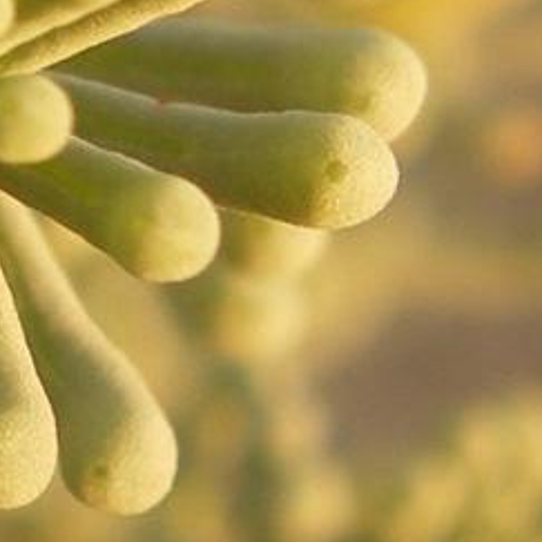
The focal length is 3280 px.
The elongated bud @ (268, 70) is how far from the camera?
I'd say 0.125 meters.
